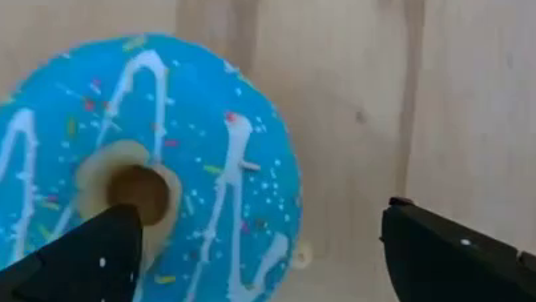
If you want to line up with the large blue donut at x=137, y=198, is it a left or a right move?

left

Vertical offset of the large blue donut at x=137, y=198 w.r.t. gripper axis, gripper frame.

up 0.6 cm

